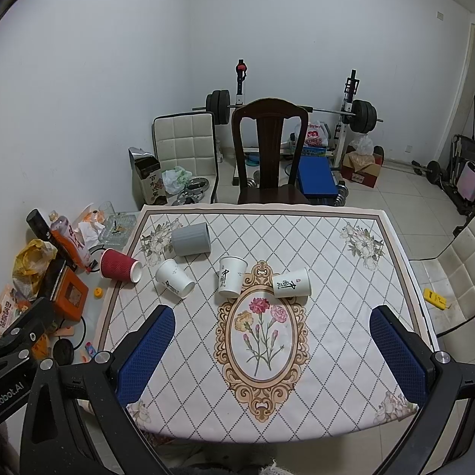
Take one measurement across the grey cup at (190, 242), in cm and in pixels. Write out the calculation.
Actual size ≈ 8.1 cm
Edge pixels: (189, 225), (192, 254)
Size in the image = sqrt((192 - 189)^2 + (254 - 225)^2) = 29 px
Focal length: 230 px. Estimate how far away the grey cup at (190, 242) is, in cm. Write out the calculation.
Depth = focal length * actual size / size in the image = 230 * 8.1 / 29 = 64.2 cm
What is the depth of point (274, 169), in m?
1.354
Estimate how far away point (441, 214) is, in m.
2.066
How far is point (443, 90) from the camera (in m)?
1.771
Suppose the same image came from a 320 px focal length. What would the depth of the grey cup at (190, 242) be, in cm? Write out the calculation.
Depth = focal length * actual size / size in the image = 320 * 8.1 / 29 = 89.4 cm
